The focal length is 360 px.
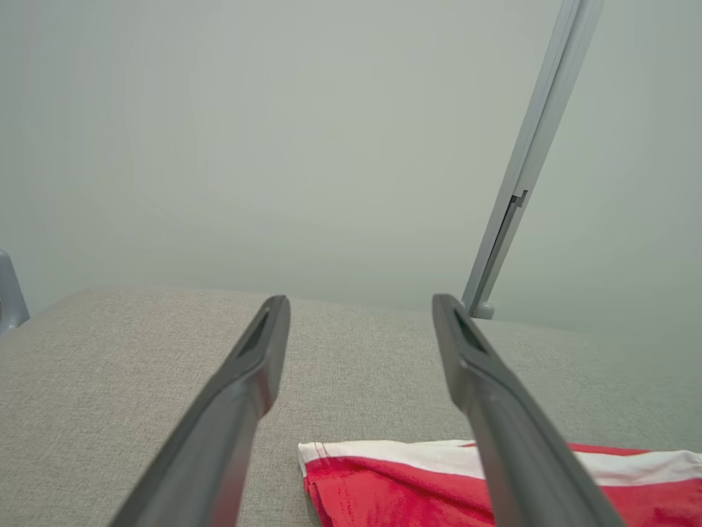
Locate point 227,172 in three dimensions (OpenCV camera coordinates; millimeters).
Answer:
(-220, -163, 663)

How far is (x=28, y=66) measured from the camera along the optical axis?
580 mm

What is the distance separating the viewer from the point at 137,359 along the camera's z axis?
343mm

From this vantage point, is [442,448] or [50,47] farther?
[50,47]

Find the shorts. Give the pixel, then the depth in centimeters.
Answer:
[401,490], 22.6 centimeters

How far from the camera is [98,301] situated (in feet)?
1.443

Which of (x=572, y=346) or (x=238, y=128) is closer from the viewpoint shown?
(x=572, y=346)

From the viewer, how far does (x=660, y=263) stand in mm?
760

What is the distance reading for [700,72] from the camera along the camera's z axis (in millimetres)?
595

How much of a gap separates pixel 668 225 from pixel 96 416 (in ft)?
3.309

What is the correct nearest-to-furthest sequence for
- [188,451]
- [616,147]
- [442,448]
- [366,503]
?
[188,451] → [366,503] → [442,448] → [616,147]

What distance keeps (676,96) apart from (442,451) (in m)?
0.782

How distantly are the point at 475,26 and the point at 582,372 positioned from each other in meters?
0.538

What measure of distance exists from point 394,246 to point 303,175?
22.5 cm

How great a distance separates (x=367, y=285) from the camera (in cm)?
77.0

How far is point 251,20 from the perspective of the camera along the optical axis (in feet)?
1.833

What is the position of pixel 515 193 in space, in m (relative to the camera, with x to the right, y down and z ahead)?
(0.326, -0.139, 0.698)

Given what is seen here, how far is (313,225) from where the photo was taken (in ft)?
2.327
